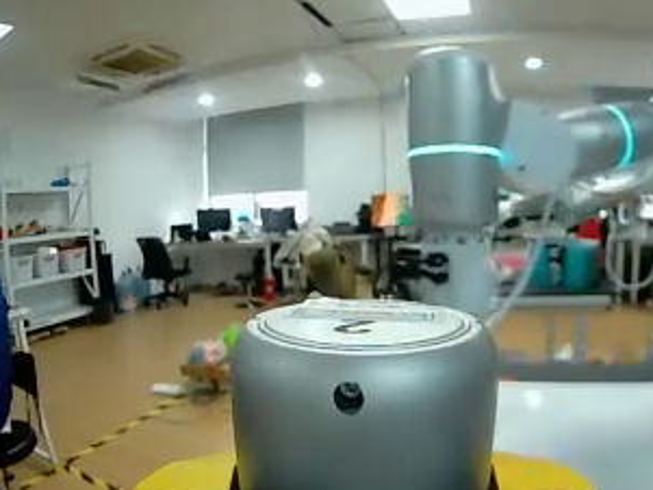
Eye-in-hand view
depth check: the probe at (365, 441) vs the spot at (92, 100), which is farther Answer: The spot at (92, 100).
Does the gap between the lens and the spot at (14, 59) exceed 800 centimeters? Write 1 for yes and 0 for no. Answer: 0
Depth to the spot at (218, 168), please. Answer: 588 centimeters.
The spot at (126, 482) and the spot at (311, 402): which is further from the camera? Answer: The spot at (126, 482).
